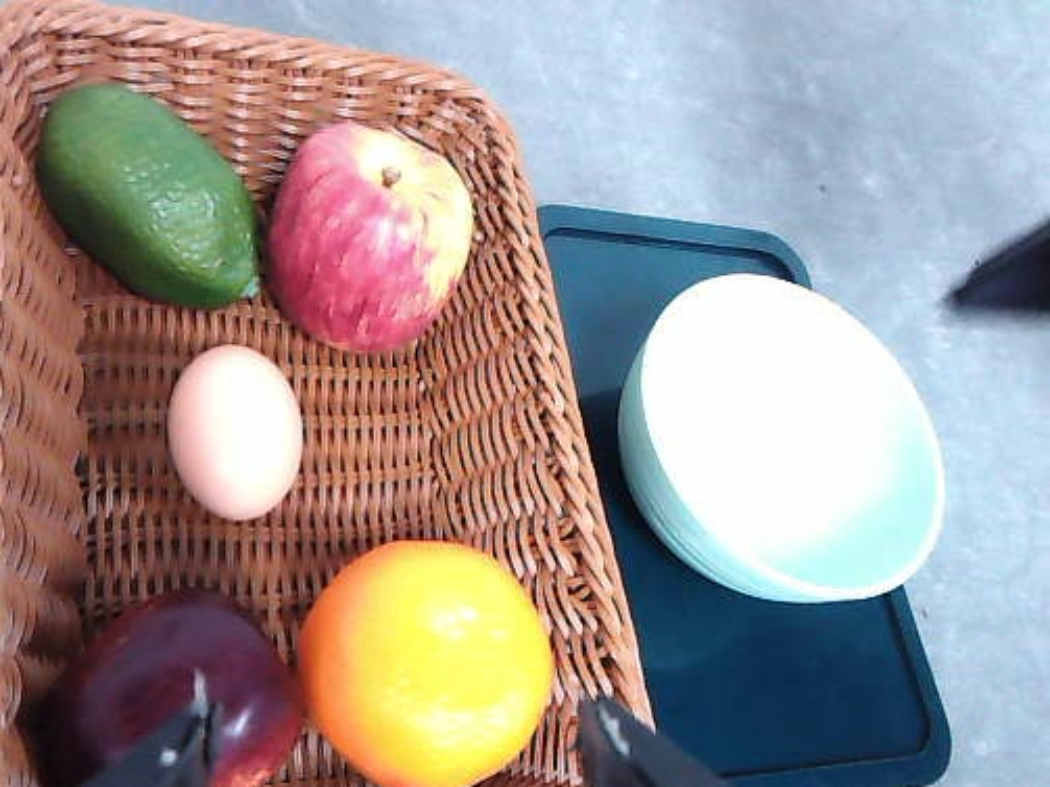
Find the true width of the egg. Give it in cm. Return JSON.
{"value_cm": 4.3}
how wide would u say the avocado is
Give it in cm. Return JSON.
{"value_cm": 5.5}
